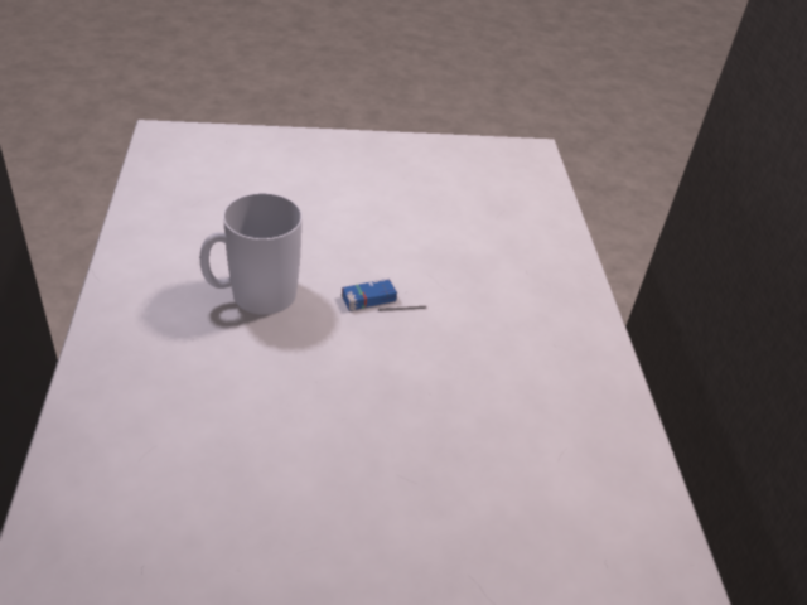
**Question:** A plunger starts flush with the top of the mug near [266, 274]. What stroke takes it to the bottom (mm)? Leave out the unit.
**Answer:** 102

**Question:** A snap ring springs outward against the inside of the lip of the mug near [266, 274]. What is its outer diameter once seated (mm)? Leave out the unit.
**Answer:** 77

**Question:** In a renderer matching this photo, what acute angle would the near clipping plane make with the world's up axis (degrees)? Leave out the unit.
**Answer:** 42

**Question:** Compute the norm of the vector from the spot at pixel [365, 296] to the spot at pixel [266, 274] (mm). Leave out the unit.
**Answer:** 116

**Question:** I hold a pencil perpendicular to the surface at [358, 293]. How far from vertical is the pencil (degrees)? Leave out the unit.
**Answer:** 2

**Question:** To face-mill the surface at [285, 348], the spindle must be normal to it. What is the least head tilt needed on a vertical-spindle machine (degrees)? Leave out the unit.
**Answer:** 0

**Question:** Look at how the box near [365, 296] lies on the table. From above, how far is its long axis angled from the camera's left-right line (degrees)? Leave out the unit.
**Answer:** 22

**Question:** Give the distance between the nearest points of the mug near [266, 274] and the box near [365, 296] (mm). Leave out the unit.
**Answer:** 48

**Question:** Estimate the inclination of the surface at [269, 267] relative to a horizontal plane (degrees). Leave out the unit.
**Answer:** 88

